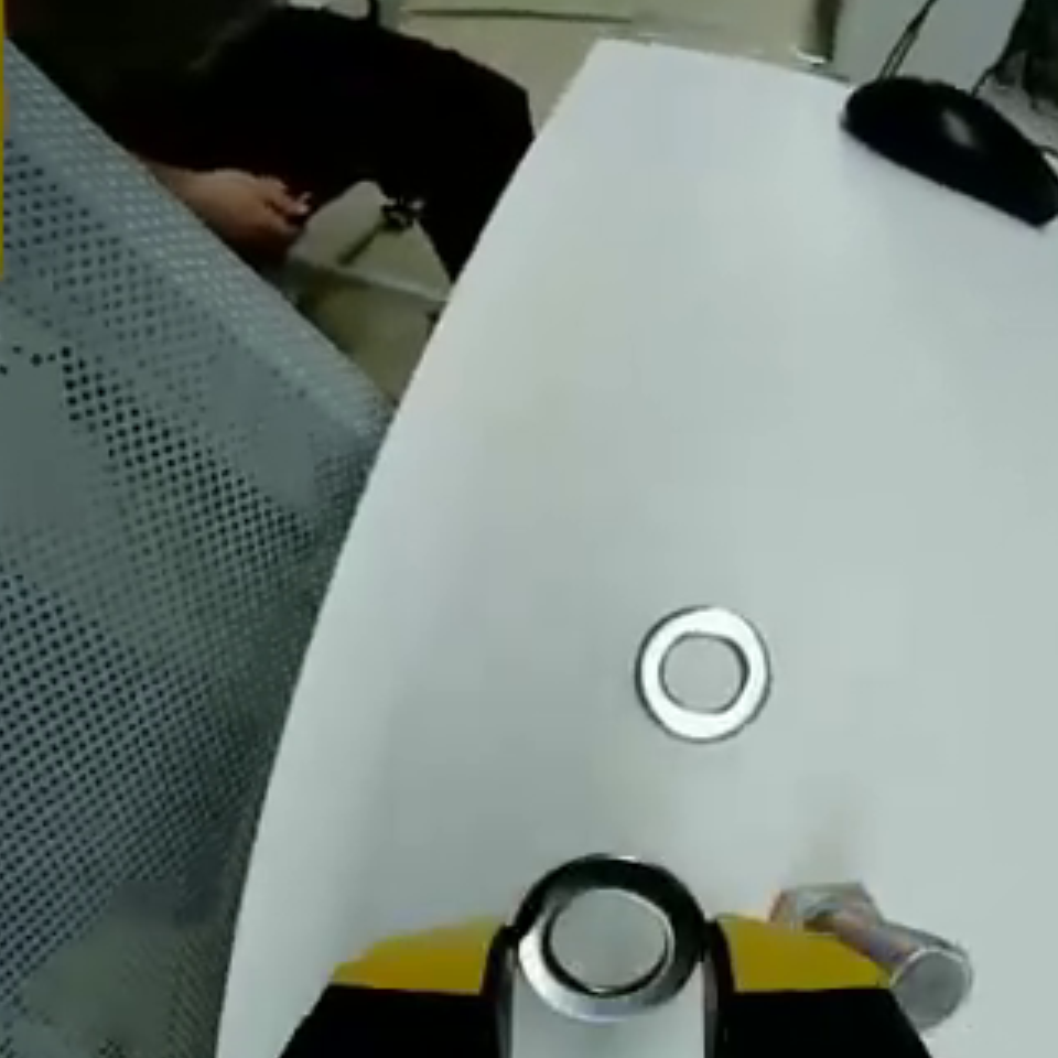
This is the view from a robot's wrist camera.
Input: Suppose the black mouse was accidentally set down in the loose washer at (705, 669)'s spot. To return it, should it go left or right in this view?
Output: right
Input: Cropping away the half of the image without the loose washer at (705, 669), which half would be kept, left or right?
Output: right
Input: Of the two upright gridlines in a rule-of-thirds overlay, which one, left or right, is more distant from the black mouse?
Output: left
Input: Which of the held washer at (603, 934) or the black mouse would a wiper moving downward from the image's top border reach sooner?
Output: the black mouse
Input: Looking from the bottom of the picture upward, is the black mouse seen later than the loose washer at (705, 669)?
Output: yes
